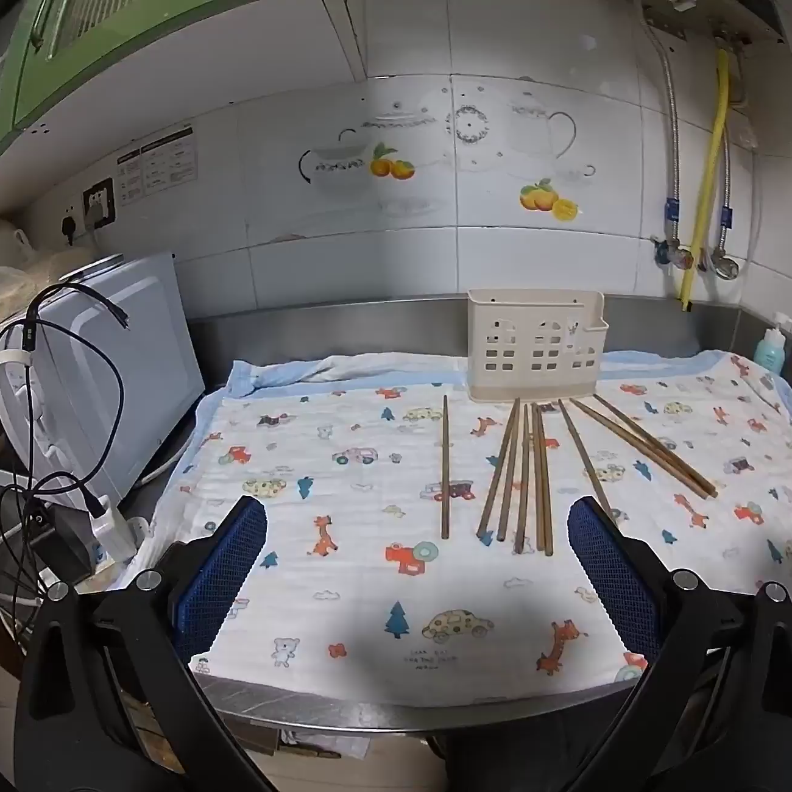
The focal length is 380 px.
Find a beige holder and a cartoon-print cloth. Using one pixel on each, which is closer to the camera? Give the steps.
Beige holder: pixel (533, 342), depth ≈ 46.5 cm
Cartoon-print cloth: pixel (357, 603), depth ≈ 26.2 cm
Compare the depths: 26.2 < 46.5
Closer: cartoon-print cloth
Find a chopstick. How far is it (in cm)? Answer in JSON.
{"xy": [634, 441], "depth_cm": 40.6}
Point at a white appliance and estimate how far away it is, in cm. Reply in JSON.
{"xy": [150, 416], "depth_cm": 40.8}
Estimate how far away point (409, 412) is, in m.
0.498
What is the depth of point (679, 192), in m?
0.482
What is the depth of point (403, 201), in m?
0.509
